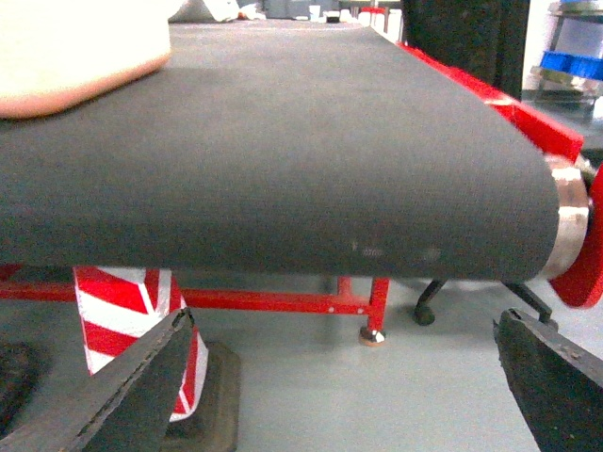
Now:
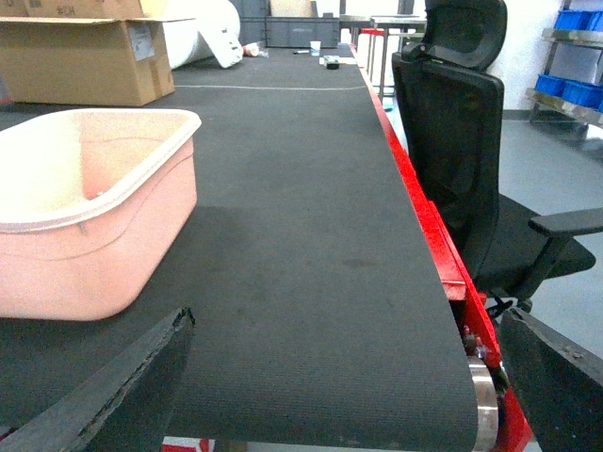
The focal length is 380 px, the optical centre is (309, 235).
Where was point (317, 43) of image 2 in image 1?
[317, 7]
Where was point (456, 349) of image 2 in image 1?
[515, 136]
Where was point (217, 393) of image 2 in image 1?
[171, 172]
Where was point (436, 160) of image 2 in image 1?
hidden
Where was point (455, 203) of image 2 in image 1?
hidden
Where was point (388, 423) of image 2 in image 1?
[426, 208]
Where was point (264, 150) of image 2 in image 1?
[256, 49]
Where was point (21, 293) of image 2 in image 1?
out of view
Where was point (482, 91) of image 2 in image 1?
out of view
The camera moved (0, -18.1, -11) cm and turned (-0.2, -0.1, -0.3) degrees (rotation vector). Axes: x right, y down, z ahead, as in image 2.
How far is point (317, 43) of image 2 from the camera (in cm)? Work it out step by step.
Same point in image 1: (317, 7)
Lens distortion: small
Corrected for the turn = (317, 7) rotated by (0.2, 0.1, 0.3) degrees = (319, 5)
Shift in y = 5 - 43 = -38 px
Pixels from centre = 5 - 235 = -230 px
Depth = (focal length · move down - pixels from centre · move ahead) / shift = (380 · (-18.1) - (-230) · (-11)) / (-38) = (-6878 - 2530) / (-38) = -9408 / (-38) = 247.6 cm
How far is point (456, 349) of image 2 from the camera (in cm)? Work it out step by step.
Same point in image 1: (515, 136)
Lens distortion: small
Corrected for the turn = (515, 136) rotated by (0.2, 0.1, 0.3) degrees = (517, 136)
Shift in y = 136 - 349 = -213 px
Pixels from centre = 136 - 235 = -99 px
Depth = (focal length · move down - pixels from centre · move ahead) / shift = (380 · (-18.1) - (-99) · (-11)) / (-213) = (-6878 - 1089) / (-213) = -7967 / (-213) = 37.4 cm
